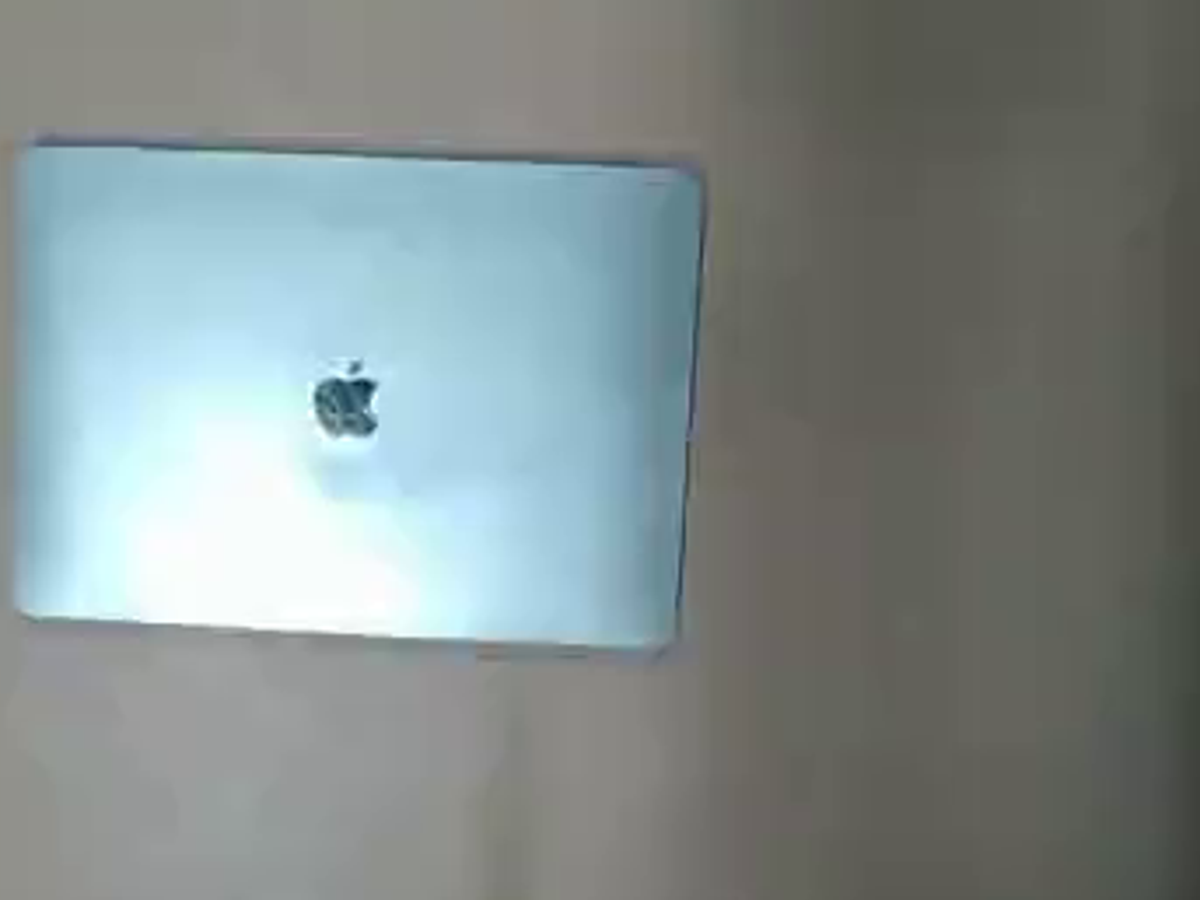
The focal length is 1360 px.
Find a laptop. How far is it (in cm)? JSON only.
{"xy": [369, 393], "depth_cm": 61.1}
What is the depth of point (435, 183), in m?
0.600
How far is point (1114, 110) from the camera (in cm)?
58.6
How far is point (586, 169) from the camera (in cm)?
59.6
